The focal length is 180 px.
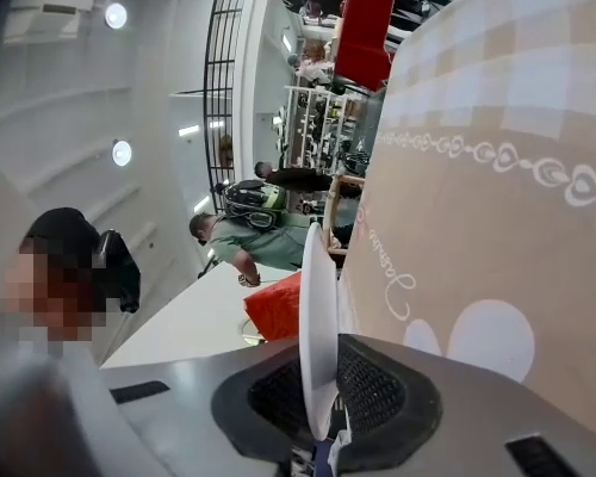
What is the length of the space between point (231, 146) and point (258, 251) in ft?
14.929

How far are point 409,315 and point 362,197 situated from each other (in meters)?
0.259

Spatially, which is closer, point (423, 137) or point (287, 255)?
point (423, 137)

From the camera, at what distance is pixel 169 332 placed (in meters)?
2.238

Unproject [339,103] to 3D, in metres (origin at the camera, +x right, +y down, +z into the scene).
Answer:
(0.816, -3.094, 3.555)

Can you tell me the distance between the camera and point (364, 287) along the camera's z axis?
29.4 centimetres

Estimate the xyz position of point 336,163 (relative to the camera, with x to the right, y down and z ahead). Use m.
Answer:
(0.977, -1.989, 4.571)

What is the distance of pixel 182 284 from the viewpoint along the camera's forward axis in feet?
23.648

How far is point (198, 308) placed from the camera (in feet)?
8.559

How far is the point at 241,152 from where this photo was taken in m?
4.147

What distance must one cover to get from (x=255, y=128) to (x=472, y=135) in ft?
15.854

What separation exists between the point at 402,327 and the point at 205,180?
8.413 metres

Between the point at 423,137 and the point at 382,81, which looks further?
the point at 382,81

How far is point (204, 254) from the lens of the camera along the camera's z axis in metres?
7.170

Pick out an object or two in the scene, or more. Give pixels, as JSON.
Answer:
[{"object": "watermelon", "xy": [275, 309]}, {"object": "plate", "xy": [318, 303]}]

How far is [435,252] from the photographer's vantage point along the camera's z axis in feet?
0.404

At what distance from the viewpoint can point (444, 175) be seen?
0.118 meters

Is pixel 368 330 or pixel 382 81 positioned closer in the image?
pixel 368 330
